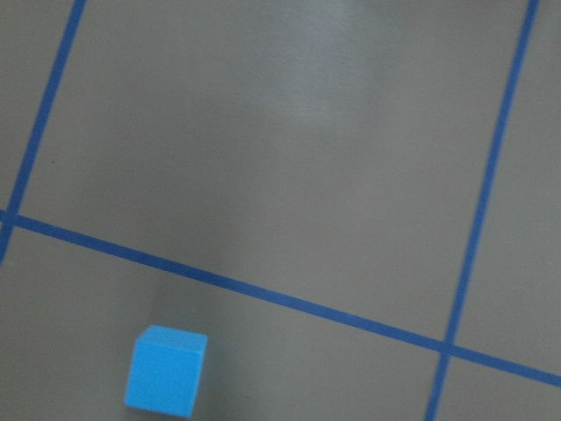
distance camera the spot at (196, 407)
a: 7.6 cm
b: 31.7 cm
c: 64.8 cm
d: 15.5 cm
b
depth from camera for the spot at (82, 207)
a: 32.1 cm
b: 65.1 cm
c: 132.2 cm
a
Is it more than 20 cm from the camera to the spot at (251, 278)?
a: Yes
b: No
a
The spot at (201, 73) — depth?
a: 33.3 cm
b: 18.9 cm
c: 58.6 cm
a
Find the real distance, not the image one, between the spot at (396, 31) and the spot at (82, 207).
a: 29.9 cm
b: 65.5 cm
a
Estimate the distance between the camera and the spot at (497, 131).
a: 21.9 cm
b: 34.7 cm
b
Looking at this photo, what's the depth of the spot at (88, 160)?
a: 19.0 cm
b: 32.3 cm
b
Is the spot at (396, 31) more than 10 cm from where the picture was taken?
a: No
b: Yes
b
